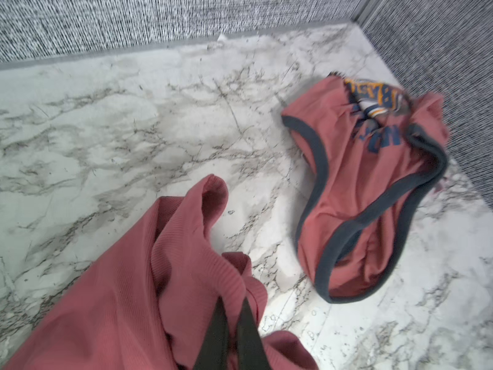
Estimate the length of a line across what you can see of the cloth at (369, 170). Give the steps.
True size ≈ 27.4 cm
Opposite edges: (359, 80), (383, 283)
Size in pixels = √((383 - 359)² + (283 - 80)²) = 204 px
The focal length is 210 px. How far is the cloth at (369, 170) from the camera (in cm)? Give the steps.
Distance from the camera = focal length × true size / size in pixels = 210 × 27.4 / 204 = 28.2 cm
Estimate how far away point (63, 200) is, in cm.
23.9
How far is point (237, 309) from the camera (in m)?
0.081
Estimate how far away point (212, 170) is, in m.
0.289
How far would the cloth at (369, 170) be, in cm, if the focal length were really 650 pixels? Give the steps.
Distance from the camera = focal length × true size / size in pixels = 650 × 27.4 / 204 = 87.3 cm
